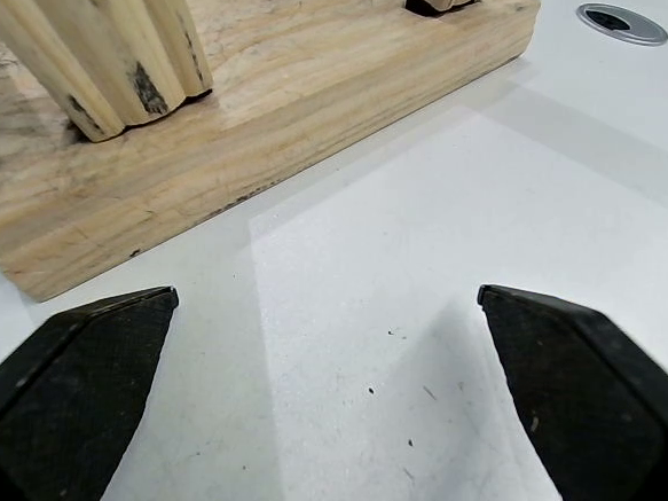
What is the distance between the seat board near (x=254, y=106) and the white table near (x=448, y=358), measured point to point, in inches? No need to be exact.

4

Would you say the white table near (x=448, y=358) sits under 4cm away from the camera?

no

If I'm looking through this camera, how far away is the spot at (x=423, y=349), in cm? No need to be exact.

10

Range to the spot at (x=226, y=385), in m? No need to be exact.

0.09

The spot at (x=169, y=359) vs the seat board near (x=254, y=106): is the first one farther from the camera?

no

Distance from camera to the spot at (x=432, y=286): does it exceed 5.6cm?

yes

